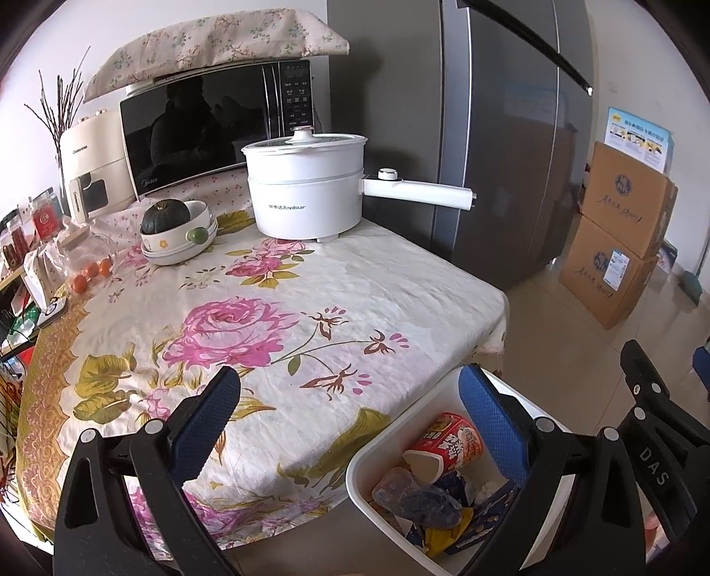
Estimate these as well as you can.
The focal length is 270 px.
The red instant-noodle cup at pixel (447, 443) and the microwave at pixel (212, 128) differ in depth, and the closer of them is the red instant-noodle cup.
The floral cloth at pixel (266, 319) and the white trash bin at pixel (368, 456) differ in depth, and the closer of them is the white trash bin.
The green squash at pixel (164, 217) and pixel (384, 397) differ in depth, and the closer of them is pixel (384, 397).
Pixel (415, 144) and pixel (400, 181) differ in depth, and the closer of them is pixel (400, 181).
Pixel (322, 387) and pixel (327, 246) differ in depth, and the closer of them is pixel (322, 387).
Pixel (335, 387) and the white electric pot at pixel (311, 191) differ in depth, and the closer of them is pixel (335, 387).
